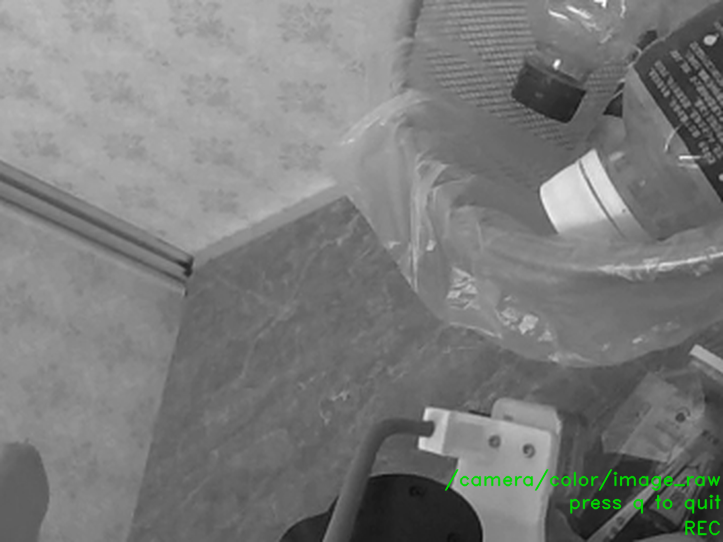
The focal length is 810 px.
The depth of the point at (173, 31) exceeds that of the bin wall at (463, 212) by 462 millimeters.
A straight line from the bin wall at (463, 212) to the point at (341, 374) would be 481 millimeters long.
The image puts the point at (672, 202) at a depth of 204 millimeters.
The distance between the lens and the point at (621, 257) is 199 millimeters.
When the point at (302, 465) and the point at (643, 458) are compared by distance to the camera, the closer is the point at (643, 458).
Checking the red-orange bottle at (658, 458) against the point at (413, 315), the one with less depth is the red-orange bottle at (658, 458).
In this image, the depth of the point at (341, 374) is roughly 716 millimeters.
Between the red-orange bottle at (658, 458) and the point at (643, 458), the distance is 7 millimeters.
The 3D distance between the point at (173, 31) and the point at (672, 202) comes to 596 millimeters.
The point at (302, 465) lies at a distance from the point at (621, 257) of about 543 millimeters.
